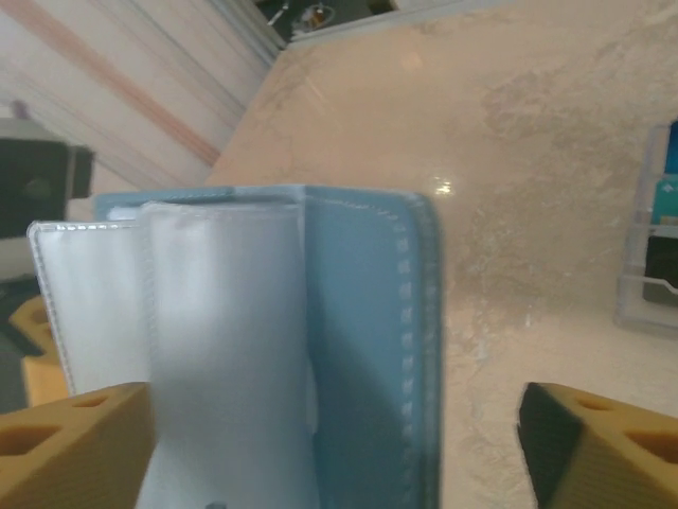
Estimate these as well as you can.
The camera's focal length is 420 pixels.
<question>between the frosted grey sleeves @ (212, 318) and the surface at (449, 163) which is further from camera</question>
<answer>The surface at (449, 163)</answer>
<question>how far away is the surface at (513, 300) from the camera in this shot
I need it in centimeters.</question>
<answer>33.1 cm</answer>
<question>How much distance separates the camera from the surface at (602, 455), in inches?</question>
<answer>2.6 in</answer>
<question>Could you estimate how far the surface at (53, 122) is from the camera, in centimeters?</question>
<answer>59.6 cm</answer>
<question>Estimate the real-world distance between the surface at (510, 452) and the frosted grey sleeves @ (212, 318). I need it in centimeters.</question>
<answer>26.6 cm</answer>
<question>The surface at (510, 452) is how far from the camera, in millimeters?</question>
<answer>286 mm</answer>
